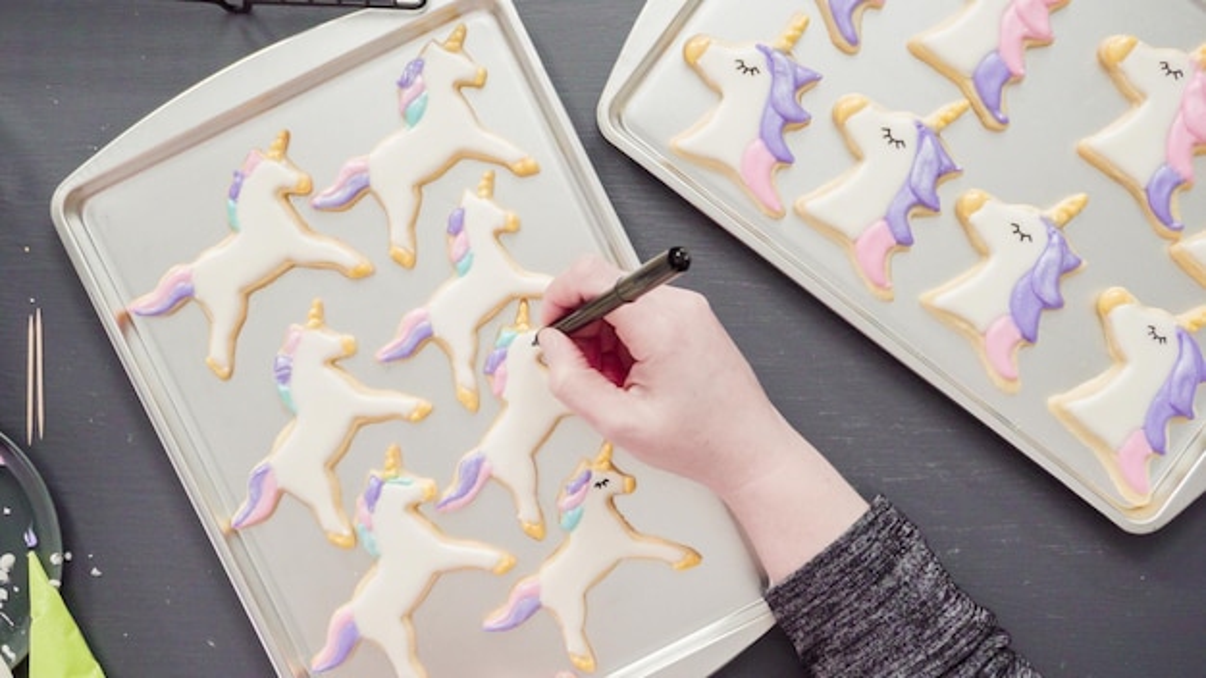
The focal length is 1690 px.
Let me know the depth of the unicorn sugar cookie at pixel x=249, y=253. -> about 80.8 cm
